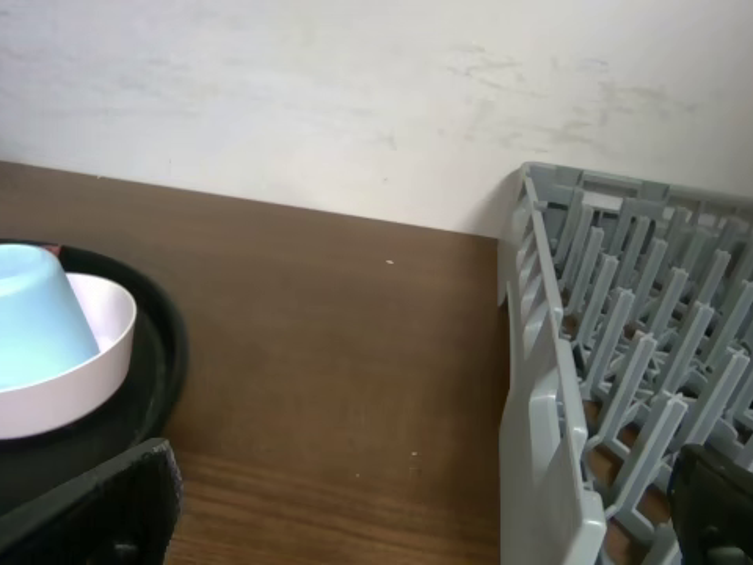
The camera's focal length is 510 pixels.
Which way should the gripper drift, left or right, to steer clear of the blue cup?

right

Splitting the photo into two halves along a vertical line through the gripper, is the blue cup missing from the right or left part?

right

